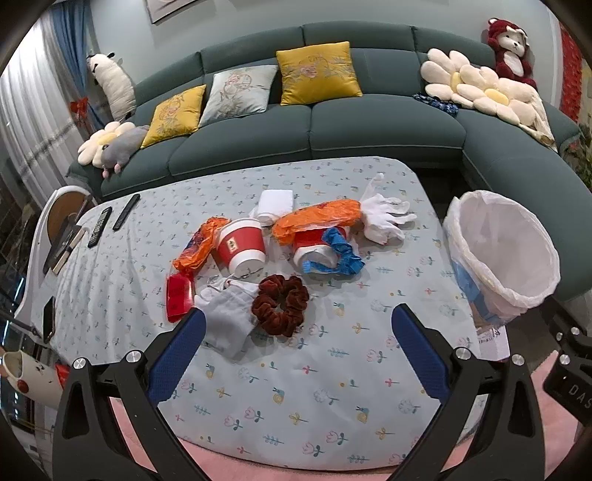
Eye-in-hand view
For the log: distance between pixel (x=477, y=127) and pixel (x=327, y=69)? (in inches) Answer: 31.2 in
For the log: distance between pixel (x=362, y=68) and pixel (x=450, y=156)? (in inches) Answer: 28.8 in
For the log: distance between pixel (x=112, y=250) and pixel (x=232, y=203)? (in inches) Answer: 14.3 in
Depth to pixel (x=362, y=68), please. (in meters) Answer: 1.003 m
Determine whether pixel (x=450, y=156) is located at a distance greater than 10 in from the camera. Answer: yep
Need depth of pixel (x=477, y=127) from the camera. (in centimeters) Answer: 66.5 cm
